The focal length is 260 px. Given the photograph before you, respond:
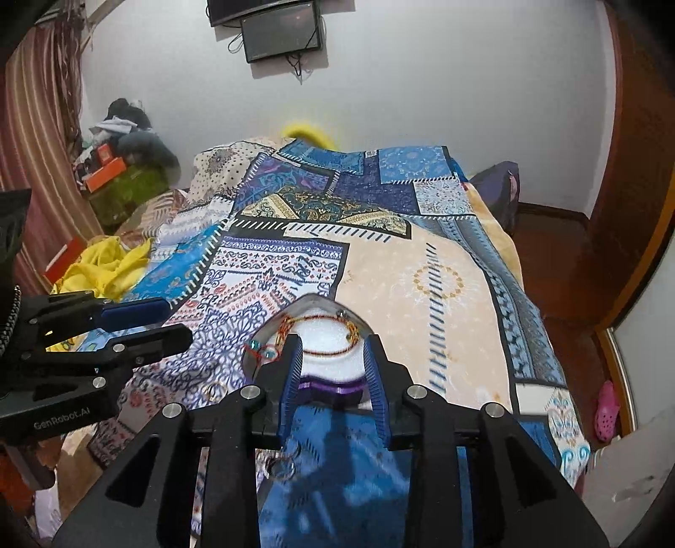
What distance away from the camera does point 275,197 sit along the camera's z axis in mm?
375

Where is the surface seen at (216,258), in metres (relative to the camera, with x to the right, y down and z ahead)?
(-0.147, -0.027, 0.319)

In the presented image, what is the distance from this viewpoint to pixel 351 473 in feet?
0.428

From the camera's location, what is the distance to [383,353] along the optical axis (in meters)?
0.102

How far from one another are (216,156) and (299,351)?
68.4 cm

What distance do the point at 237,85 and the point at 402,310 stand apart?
1521 millimetres

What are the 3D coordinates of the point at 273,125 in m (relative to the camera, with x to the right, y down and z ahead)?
(-0.312, -0.867, 1.267)

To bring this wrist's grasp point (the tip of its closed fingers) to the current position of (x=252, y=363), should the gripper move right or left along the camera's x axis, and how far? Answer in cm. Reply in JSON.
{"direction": "left", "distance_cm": 5.8}

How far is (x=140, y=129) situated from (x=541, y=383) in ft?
6.716

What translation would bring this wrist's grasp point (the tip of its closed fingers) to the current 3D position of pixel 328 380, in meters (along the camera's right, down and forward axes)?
(-0.001, 0.029, 0.030)

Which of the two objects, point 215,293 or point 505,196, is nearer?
point 215,293

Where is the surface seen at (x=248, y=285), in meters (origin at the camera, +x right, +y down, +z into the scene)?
(-0.090, 0.007, 0.283)

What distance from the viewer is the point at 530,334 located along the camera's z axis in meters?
0.199

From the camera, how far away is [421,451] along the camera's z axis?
0.171ft

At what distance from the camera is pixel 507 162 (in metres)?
1.023

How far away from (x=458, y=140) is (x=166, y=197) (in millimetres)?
1507

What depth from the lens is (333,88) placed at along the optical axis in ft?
3.564

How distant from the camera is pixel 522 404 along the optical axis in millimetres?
143

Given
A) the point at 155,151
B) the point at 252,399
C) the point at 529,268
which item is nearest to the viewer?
the point at 252,399

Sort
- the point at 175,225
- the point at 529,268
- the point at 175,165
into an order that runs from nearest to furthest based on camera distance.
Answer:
the point at 175,225 < the point at 529,268 < the point at 175,165

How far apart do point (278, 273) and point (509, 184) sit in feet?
4.279

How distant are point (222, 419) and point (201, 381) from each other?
0.164m

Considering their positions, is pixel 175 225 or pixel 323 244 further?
pixel 175 225

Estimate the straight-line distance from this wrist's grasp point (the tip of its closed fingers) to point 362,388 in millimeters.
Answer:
54

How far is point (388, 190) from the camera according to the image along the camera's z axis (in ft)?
1.966

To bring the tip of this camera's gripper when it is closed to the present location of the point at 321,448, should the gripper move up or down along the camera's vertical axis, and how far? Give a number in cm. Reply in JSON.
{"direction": "down", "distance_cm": 7.7}

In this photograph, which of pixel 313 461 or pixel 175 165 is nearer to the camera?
pixel 313 461
